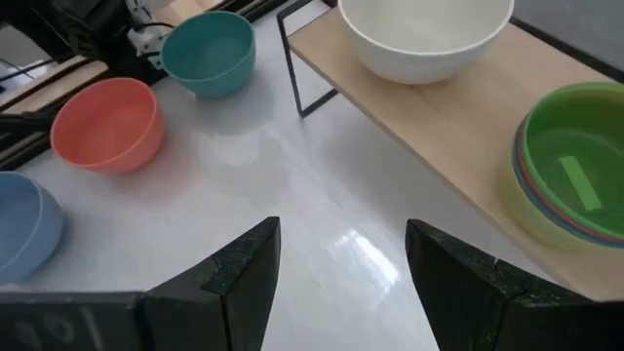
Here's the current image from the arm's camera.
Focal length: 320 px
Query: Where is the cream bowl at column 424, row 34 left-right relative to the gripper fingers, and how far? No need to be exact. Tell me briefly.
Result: It comes to 113 mm right.
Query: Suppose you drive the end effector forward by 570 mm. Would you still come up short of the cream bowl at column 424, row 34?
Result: Nope.
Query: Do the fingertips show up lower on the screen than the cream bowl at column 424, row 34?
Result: Yep.
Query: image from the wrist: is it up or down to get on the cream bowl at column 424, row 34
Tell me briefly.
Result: The answer is up.
